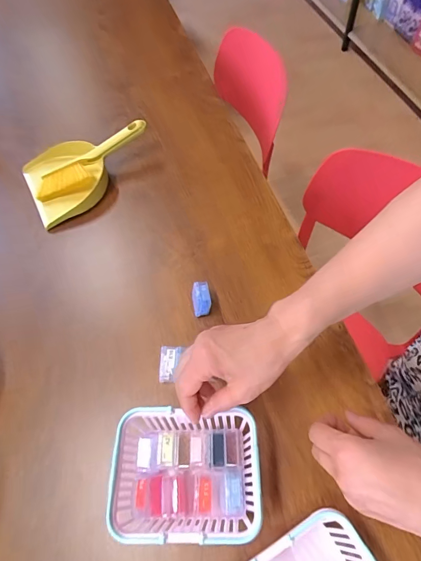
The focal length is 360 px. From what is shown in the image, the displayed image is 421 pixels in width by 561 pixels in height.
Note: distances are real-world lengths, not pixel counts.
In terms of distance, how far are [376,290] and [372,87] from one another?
6.076 ft

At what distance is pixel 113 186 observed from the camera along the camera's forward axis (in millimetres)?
705

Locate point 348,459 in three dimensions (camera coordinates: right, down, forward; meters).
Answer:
(0.117, 0.151, 0.301)

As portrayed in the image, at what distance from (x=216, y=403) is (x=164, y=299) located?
255 millimetres

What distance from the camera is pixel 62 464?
470 millimetres

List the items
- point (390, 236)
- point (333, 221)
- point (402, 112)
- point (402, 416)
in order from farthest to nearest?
point (402, 112)
point (333, 221)
point (402, 416)
point (390, 236)

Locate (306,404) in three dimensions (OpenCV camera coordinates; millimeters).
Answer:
(130, 169, 484)

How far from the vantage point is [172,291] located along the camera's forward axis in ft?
1.918

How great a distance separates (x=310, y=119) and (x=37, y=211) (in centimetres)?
153.1

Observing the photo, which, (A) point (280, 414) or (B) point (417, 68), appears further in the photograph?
(B) point (417, 68)

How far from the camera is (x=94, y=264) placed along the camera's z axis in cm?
61.1

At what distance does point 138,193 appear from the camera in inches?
27.14

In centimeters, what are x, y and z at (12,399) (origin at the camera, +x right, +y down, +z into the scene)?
(-28.8, 17.3, 51.9)

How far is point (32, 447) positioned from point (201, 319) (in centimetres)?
29.0

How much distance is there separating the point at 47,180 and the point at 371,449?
67.8 cm

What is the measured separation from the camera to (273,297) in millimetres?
559

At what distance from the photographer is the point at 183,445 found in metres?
0.451

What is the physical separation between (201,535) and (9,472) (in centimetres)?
27.9

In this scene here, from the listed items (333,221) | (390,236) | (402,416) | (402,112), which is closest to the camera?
(390,236)

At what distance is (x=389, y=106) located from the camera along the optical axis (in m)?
1.741

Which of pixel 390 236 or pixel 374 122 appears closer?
pixel 390 236

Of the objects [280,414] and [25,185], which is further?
[25,185]

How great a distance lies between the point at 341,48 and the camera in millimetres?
1839
